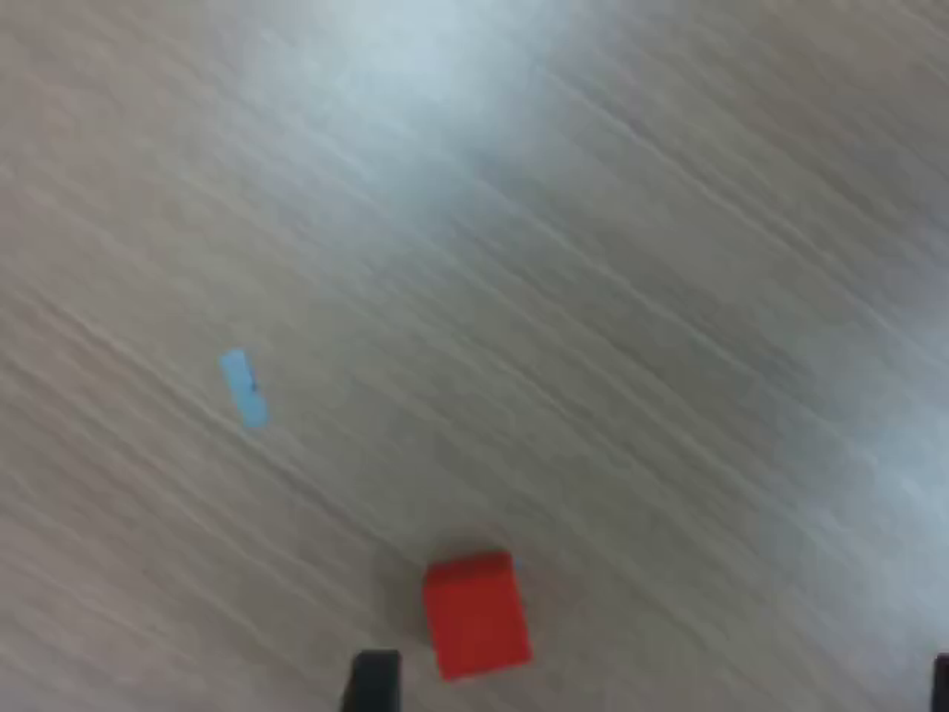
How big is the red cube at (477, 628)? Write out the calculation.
Actual span ≈ 3.2 cm
Endpoints: (463, 559), (487, 671)
Apparent span = √((487 - 463)² + (671 - 559)²) = 115 px
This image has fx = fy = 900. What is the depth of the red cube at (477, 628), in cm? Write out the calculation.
Depth = focal length × actual span / apparent span = 900 × 3.2 / 115 = 25.0 cm
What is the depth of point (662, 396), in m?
0.270
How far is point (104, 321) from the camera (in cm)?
26.8
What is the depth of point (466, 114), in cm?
26.9
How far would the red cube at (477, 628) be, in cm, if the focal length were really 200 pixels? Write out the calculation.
Depth = focal length × actual span / apparent span = 200 × 3.2 / 115 = 5.6 cm
